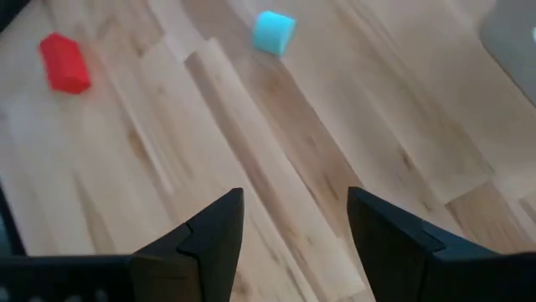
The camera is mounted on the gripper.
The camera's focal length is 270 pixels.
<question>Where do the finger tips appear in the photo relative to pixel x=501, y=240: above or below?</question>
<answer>Above.</answer>
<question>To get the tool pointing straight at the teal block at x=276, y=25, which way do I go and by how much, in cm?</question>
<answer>Left: 0.7 centimeters, up: 7.7 centimeters.</answer>
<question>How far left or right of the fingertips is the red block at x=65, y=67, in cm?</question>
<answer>Left: 24.6 centimeters.</answer>
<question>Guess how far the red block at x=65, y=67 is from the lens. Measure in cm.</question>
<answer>30.4 centimeters.</answer>
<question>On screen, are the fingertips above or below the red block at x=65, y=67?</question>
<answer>Below.</answer>
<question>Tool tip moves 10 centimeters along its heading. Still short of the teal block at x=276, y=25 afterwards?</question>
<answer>Yes.</answer>
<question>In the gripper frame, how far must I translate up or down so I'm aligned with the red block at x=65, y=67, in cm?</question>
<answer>Up: 3.8 centimeters.</answer>
